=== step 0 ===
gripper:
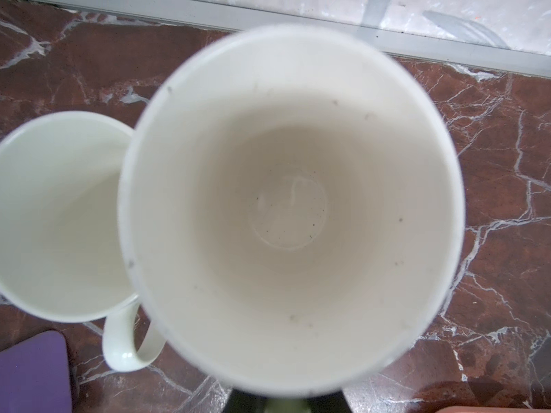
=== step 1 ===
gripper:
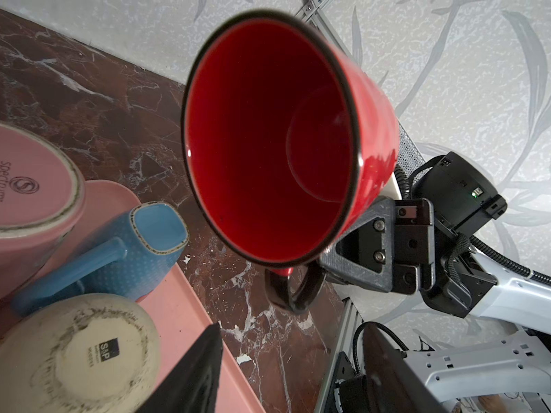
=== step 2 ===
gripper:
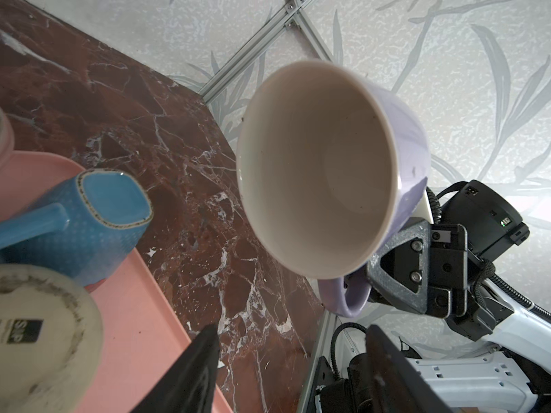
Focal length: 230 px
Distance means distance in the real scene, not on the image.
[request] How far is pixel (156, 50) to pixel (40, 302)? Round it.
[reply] ~61 cm
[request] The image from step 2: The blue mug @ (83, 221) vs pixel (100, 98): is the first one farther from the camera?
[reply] no
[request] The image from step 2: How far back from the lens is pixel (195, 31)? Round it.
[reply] ~59 cm
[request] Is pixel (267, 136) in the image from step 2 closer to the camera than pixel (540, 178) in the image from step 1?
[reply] yes
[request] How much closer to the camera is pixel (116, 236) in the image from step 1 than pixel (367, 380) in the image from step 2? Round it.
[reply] 14 cm
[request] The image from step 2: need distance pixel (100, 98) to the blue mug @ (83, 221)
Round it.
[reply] ~31 cm
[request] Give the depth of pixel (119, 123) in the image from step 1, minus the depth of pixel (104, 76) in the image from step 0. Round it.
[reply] 18 cm
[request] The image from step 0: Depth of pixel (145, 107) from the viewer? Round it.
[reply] ~21 cm
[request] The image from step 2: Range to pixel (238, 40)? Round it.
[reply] ~67 cm
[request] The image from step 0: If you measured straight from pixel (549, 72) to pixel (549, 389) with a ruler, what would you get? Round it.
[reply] ~27 cm
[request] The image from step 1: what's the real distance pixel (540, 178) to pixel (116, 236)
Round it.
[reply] ~81 cm
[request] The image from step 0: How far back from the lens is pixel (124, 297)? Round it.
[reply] ~11 cm
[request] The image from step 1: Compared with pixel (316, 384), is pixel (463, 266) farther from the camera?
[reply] no
